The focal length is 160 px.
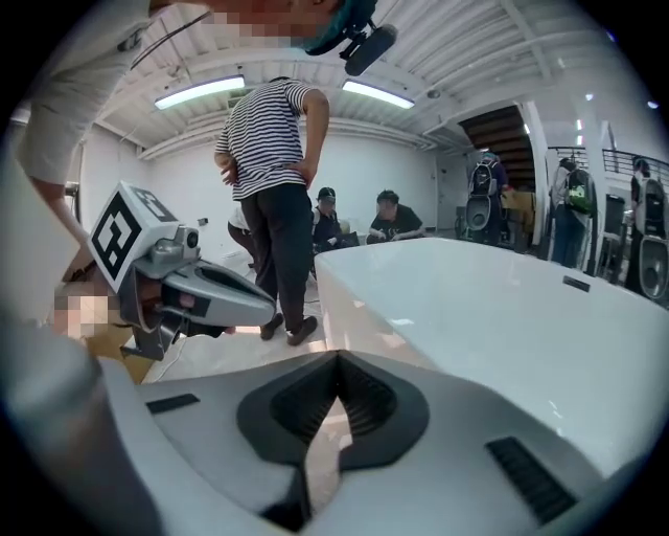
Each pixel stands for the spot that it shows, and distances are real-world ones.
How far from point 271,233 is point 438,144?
15.639ft

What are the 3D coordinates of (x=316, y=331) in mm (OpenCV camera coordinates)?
(-154, 437, 1100)

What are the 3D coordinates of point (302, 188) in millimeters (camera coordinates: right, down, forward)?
(-162, -383, 674)

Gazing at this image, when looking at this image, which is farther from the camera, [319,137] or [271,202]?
[271,202]

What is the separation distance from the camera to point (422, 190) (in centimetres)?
363.7

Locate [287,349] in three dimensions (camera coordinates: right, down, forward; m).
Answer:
(-0.322, 0.507, 0.942)

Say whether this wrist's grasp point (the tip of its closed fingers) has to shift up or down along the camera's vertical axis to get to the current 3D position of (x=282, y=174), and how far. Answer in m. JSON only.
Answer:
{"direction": "up", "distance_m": 0.478}

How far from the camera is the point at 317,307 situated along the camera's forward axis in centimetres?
144.1

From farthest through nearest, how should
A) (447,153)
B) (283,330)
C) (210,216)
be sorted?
(447,153), (210,216), (283,330)

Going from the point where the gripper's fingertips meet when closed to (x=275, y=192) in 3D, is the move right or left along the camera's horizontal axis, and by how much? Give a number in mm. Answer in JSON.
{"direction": "left", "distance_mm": 264}

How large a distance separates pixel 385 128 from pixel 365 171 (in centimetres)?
101.6

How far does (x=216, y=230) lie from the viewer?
2.539 meters

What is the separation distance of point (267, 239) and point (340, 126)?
3.083 metres

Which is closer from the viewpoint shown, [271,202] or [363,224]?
[271,202]

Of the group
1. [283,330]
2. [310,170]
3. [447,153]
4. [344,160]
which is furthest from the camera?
[447,153]

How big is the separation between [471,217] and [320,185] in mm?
2636

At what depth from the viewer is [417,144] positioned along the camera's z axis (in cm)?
309.4

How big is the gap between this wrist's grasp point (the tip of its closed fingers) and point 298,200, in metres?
0.698

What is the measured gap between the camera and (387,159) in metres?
3.119

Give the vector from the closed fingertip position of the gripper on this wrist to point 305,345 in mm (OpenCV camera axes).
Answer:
(-200, 435, 856)

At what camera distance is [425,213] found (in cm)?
387.3

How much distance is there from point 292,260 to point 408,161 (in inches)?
165.03

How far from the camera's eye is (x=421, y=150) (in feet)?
10.793

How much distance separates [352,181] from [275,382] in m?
3.586

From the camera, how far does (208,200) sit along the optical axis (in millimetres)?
2324

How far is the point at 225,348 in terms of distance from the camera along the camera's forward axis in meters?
0.926

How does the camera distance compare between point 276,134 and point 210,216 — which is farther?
point 210,216
